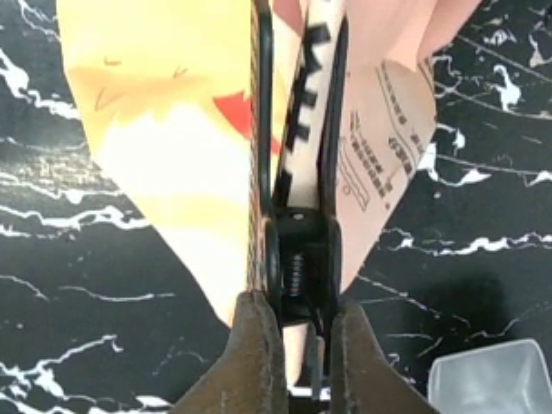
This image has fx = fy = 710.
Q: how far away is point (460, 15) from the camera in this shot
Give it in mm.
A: 214
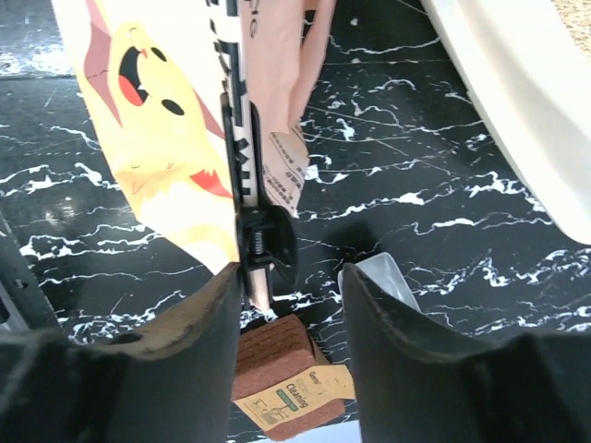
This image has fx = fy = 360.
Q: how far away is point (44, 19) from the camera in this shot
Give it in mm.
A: 229
